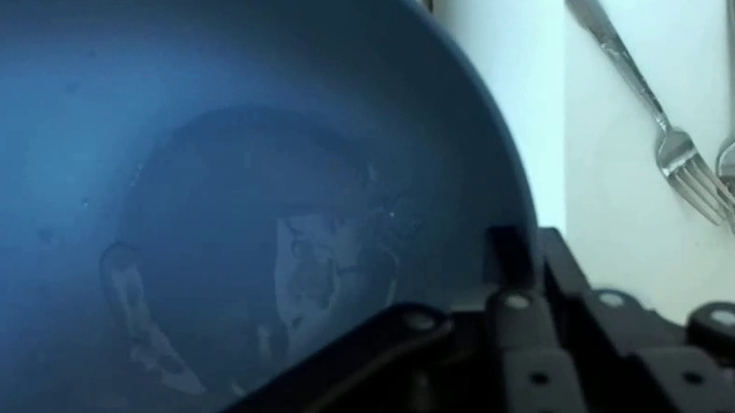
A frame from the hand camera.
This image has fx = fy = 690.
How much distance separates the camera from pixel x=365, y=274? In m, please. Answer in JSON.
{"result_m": 0.230}

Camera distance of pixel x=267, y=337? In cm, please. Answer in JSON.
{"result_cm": 23.5}

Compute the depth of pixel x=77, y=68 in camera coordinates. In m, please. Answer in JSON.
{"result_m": 0.195}

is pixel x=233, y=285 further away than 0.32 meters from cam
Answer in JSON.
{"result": false}

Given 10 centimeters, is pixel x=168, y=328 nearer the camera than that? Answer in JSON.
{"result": false}

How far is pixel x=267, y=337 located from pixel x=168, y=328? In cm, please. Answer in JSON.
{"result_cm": 3.3}

